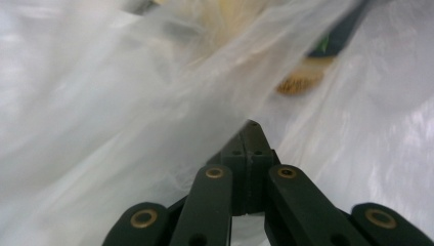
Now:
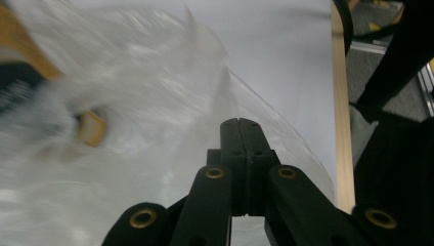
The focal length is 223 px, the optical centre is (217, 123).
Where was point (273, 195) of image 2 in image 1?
on the gripper
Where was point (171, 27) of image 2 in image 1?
out of view
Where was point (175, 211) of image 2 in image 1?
on the gripper
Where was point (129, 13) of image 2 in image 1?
out of view
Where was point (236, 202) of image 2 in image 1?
on the gripper
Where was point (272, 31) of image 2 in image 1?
out of view
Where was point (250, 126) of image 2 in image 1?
on the gripper
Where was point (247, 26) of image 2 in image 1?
out of view
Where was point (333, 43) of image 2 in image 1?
out of view
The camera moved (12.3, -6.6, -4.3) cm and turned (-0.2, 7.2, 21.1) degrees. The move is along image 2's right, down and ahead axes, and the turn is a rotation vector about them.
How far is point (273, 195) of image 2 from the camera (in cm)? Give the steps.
In image 1: it moves with the camera, so can't triangulate
Estimated depth ≈ 6.7 cm
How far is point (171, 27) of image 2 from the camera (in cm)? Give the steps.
In image 1: out of view, so can't triangulate
Estimated depth ≈ 26.1 cm
